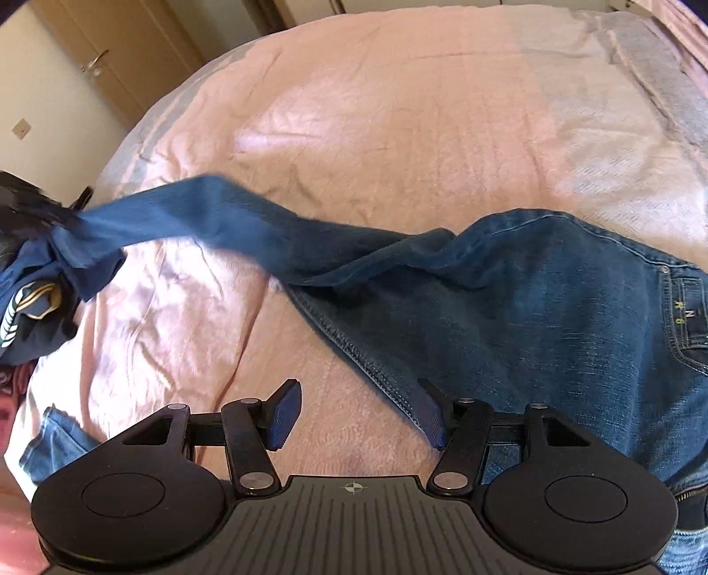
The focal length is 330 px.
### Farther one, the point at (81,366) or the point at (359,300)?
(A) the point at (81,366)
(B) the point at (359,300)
A

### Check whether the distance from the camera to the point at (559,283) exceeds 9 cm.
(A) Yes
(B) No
A

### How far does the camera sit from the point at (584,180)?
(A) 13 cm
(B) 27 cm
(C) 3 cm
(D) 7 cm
B

